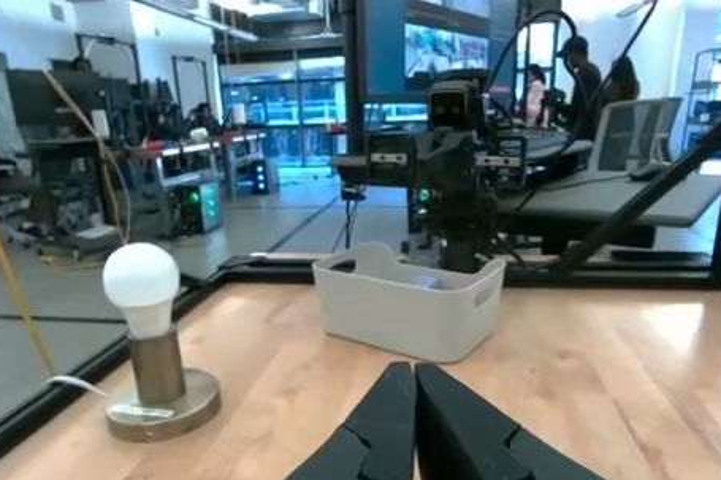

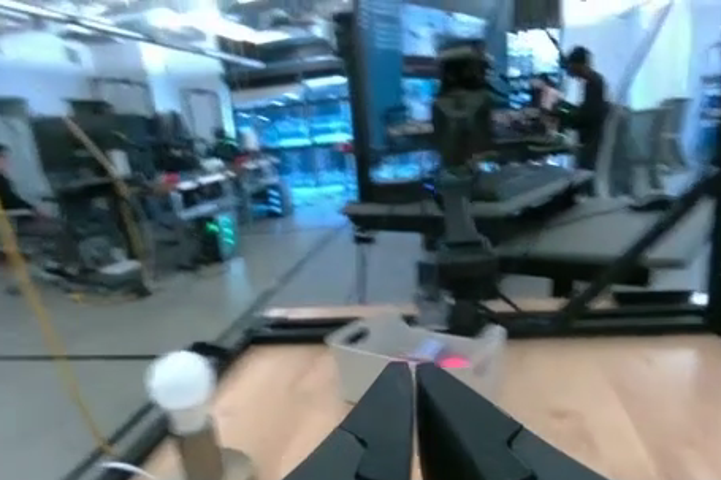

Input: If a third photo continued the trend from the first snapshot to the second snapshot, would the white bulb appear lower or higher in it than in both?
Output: lower
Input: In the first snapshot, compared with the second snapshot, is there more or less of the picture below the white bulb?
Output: more
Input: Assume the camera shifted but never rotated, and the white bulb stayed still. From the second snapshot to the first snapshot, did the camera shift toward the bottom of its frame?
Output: yes
